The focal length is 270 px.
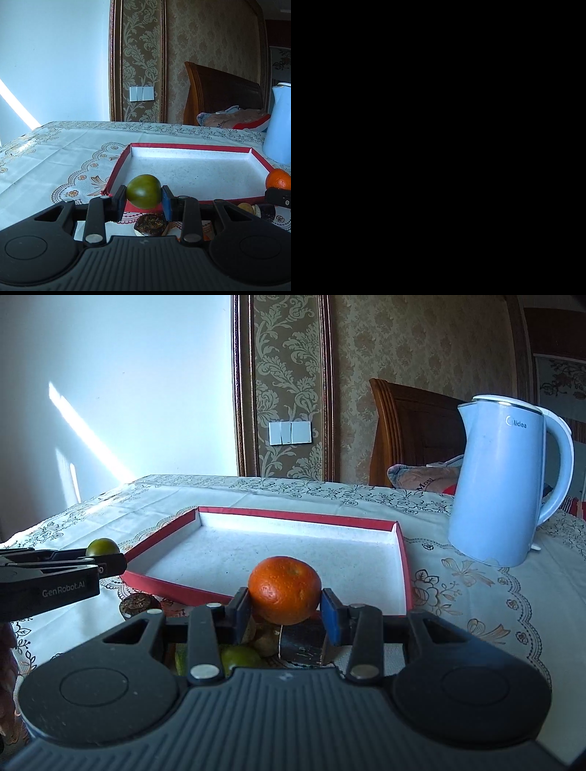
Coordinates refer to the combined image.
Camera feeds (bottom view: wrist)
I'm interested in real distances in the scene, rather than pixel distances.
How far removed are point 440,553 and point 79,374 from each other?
4.120 ft

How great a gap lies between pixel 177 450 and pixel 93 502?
1.373 feet

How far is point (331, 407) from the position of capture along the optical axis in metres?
1.05

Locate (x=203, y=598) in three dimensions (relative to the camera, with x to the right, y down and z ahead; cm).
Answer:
(-7.8, 6.9, 24.7)

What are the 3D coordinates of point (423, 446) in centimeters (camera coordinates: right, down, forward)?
(70.0, -40.4, 121.1)

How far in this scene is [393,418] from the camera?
3.648 feet

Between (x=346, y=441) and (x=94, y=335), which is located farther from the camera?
(x=346, y=441)

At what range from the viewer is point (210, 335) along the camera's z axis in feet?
2.68

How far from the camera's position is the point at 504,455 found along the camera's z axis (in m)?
0.27

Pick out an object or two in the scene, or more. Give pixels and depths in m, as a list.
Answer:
- red tray (401,551): 0.298 m

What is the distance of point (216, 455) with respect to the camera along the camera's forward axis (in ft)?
3.33

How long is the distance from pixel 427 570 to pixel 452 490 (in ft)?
2.58

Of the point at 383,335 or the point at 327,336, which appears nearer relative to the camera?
the point at 327,336

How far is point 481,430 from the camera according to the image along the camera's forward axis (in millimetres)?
285

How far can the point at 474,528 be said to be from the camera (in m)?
0.32

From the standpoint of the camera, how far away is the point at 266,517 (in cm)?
41.1

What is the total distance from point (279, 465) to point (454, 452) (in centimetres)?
106.0

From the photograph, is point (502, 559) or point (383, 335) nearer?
point (502, 559)
